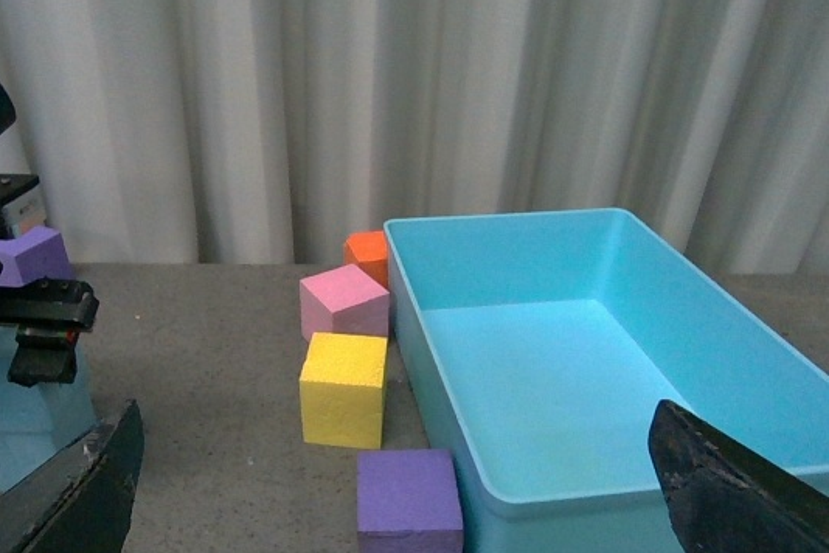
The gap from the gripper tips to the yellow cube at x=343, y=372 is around 13.5 in.
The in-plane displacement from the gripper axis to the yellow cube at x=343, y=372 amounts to 0.1 in to the left and 8.2 in down.
